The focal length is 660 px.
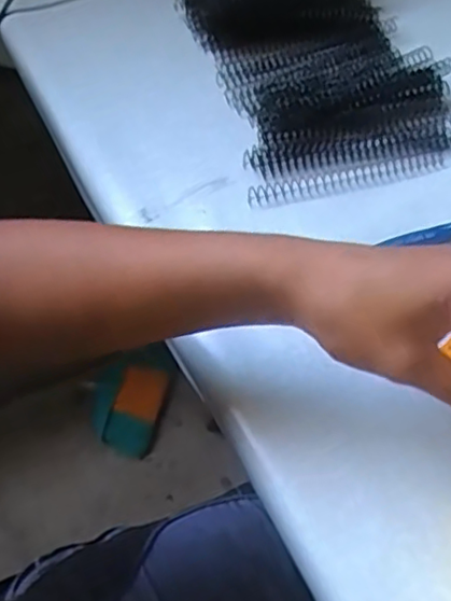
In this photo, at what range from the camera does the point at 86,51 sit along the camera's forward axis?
60.3 centimetres

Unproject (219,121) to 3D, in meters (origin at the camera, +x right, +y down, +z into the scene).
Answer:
(-0.004, -0.143, 0.523)

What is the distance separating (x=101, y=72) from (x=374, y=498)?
0.42 meters

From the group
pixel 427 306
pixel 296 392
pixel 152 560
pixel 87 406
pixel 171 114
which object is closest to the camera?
pixel 427 306

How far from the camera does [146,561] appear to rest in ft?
1.57

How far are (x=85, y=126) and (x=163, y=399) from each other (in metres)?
0.80

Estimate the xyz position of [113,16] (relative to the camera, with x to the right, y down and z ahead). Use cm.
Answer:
(-10.6, -27.3, 63.5)

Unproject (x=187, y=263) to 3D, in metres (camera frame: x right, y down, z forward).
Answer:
(-0.017, -0.018, 0.316)

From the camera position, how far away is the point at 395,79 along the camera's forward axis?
0.52m

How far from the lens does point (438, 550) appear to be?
33.4cm

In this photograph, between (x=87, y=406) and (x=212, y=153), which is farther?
(x=87, y=406)

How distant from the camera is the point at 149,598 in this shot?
0.46 metres

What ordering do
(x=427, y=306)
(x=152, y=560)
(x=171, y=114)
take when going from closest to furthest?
(x=427, y=306)
(x=152, y=560)
(x=171, y=114)

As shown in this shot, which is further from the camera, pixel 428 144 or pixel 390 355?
pixel 428 144

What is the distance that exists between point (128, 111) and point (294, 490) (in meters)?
0.33

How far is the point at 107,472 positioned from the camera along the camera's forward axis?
4.062 ft

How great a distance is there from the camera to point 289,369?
1.322ft

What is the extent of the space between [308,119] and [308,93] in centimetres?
2.6

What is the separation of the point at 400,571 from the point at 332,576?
0.04m

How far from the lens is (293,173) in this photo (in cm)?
48.9

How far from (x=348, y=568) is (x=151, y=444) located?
3.095 feet

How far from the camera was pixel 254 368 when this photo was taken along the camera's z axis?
403 mm

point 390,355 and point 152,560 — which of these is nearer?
point 390,355
